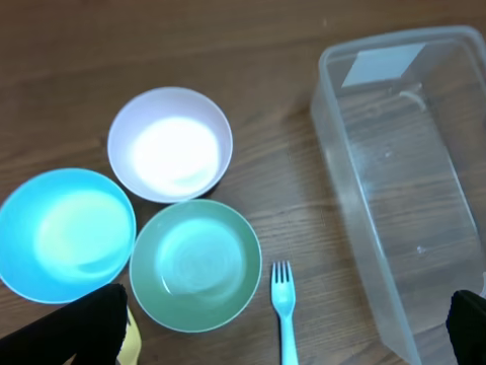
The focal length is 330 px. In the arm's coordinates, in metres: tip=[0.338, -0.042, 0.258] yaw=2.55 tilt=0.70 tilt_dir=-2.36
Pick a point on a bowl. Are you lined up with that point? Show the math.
Bowl: at (196, 260)
Spot straight below the gripper: (248, 272)
Offset right in the image: about -0.054 m
Offset up in the image: about 0.012 m
Image right, in the arm's axes = (cos(yaw), sin(yaw)) = (cos(2.55), sin(2.55)) = (-0.830, 0.558)
Image up, in the arm's axes = (-sin(yaw), cos(yaw)) = (-0.558, -0.830)
Move = offset right * image right + offset up * image up = -0.054 * (-0.830, 0.558) + 0.012 * (-0.558, -0.830) = (0.038, -0.040) m
Goal = tip + move = (0.338, -0.042) + (0.038, -0.040) = (0.376, -0.082) m
Length of the move = sqrt(0.038^2 + (-0.040)^2) = 0.055 m
Lined up (within 0.02 m)? 0.055 >= 0.02, so no
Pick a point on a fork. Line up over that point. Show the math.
Fork: at (284, 294)
Spot straight below the gripper: (248, 272)
Offset right in the image: about 0.038 m
Offset up in the image: about -0.023 m
Image right, in the arm's axes = (cos(yaw), sin(yaw)) = (cos(2.55), sin(2.55)) = (-0.830, 0.558)
Image up, in the arm's axes = (-sin(yaw), cos(yaw)) = (-0.558, -0.830)
Move = offset right * image right + offset up * image up = 0.038 * (-0.830, 0.558) + (-0.023) * (-0.558, -0.830) = (-0.019, 0.040) m
Goal = tip + move = (0.338, -0.042) + (-0.019, 0.040) = (0.319, -0.002) m
Length of the move = sqrt((-0.019)^2 + 0.040^2) = 0.044 m
Already lined up (within 0.02 m)? 0.044 >= 0.02, so no
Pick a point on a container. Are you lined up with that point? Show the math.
Container: at (453, 223)
Spot straight below the gripper: (248, 272)
Offset right in the image: about 0.249 m
Offset up in the image: about 0.058 m
Image right, in the arm's axes = (cos(yaw), sin(yaw)) = (cos(2.55), sin(2.55)) = (-0.830, 0.558)
Image up, in the arm's axes = (-sin(yaw), cos(yaw)) = (-0.558, -0.830)
Move = offset right * image right + offset up * image up = 0.249 * (-0.830, 0.558) + 0.058 * (-0.558, -0.830) = (-0.239, 0.091) m
Goal = tip + move = (0.338, -0.042) + (-0.239, 0.091) = (0.099, 0.049) m
Length of the move = sqrt((-0.239)^2 + 0.091^2) = 0.256 m
Lined up (within 0.02 m)? 0.256 >= 0.02, so no
